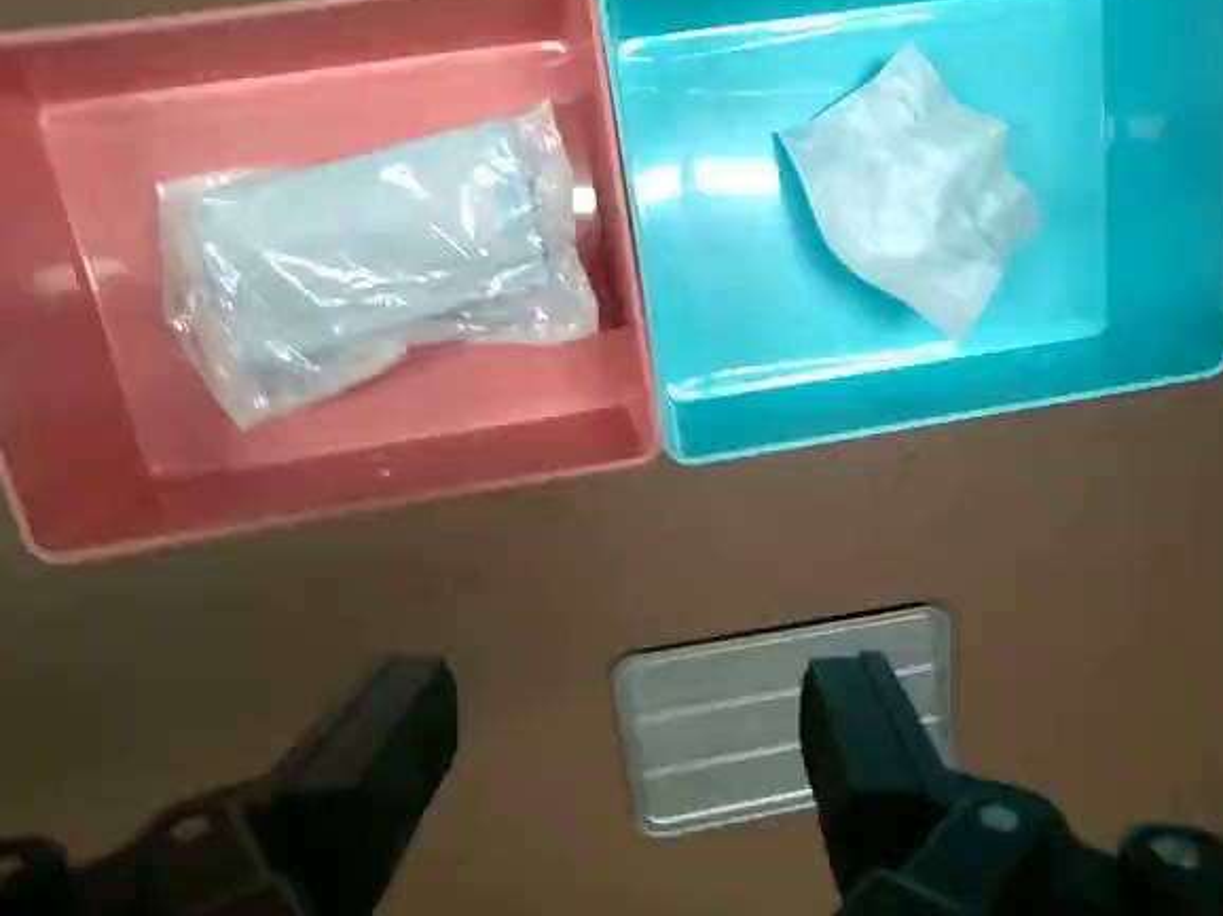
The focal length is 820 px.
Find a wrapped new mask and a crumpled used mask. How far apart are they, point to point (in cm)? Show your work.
Wrapped new mask: at (371, 261), depth: about 44.6 cm
Crumpled used mask: at (910, 197), depth: about 49.9 cm
Offset in the image plane: about 31.3 cm
Depth offset = 49.9 - 44.6 = 5.3 cm
Straight-line distance = sqrt(offset in the image plane^2 + depth offset^2) = sqrt(31.3^2 + 5.3^2) = 31.7 cm
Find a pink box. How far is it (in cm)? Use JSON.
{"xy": [318, 81], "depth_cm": 45.7}
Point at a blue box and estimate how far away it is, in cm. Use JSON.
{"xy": [932, 398], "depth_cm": 47.2}
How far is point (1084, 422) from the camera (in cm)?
55.9
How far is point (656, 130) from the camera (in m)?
0.48
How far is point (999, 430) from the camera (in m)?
0.55
